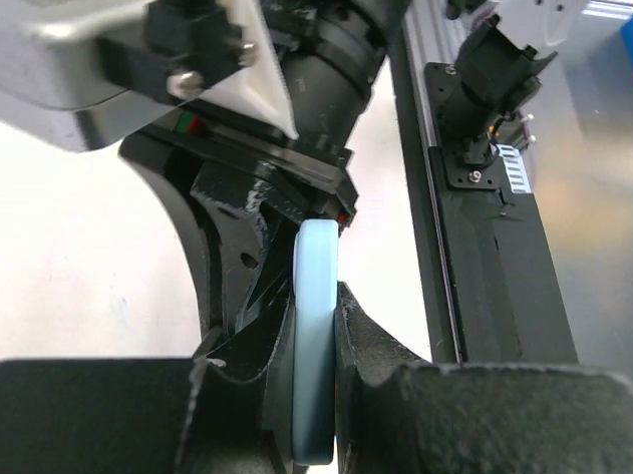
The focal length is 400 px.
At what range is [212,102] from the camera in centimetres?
12.5

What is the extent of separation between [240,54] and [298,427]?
9.3cm

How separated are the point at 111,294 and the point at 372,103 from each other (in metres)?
0.38

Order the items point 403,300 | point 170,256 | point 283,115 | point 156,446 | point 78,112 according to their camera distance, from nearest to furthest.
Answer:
point 156,446 < point 78,112 < point 283,115 < point 170,256 < point 403,300

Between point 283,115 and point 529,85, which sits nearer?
point 283,115

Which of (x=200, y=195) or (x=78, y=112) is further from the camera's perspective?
(x=200, y=195)

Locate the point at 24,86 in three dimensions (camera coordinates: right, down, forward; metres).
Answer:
(-0.058, -0.030, 0.079)

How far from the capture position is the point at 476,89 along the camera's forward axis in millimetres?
428

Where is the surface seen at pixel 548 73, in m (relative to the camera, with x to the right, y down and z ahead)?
(0.352, -0.248, 0.593)

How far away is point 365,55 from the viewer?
15.6 cm

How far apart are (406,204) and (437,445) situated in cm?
44.6

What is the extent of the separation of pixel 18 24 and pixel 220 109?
0.195ft

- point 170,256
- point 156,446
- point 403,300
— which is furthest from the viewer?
point 403,300

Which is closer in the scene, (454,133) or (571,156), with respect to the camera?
(454,133)

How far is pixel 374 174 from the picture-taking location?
1.540 ft

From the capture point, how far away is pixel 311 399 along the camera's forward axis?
0.10m

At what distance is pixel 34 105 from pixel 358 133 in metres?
0.43

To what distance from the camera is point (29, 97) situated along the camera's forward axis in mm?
80

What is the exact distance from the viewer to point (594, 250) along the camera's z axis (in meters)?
0.48

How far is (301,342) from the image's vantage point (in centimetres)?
10.9

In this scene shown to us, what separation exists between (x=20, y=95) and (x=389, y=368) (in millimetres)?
91

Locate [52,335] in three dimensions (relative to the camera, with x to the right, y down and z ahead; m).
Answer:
(-0.234, 0.087, 0.346)

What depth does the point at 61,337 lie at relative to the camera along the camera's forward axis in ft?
1.14
